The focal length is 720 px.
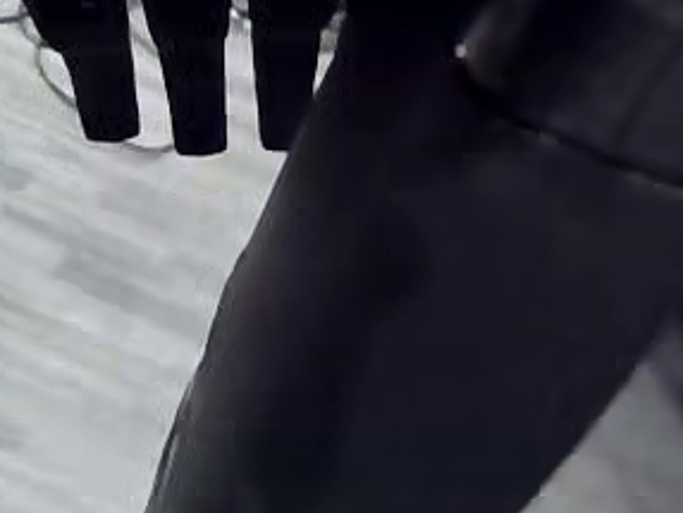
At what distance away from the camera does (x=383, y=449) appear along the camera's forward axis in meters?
0.083

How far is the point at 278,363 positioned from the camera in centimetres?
7.3

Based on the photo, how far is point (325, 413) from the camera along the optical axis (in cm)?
7.6

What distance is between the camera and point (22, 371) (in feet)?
2.159

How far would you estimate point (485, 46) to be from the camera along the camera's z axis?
0.059m

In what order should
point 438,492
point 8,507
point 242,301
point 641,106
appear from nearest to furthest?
point 641,106 < point 242,301 < point 438,492 < point 8,507

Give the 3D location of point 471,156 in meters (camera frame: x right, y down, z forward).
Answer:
(0.011, -0.009, 0.062)

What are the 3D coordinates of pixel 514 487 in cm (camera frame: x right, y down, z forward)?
(2.3, 3.0, 10.2)

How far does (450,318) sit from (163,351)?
690 mm

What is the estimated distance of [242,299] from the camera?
0.074 meters

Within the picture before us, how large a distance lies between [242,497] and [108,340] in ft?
2.109

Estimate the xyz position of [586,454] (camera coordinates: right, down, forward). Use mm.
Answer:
(268, 216, 855)

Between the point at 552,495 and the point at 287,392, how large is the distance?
80.1 centimetres

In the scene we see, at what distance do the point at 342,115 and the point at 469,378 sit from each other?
2.9cm

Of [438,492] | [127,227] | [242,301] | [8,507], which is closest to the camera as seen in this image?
[242,301]

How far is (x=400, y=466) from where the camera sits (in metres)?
0.096

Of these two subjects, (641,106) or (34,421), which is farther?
(34,421)

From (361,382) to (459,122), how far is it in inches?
1.08

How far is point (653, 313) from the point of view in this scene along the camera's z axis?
0.214 feet

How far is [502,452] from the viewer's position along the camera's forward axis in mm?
91

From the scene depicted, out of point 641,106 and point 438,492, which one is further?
point 438,492

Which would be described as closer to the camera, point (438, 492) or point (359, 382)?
point (359, 382)
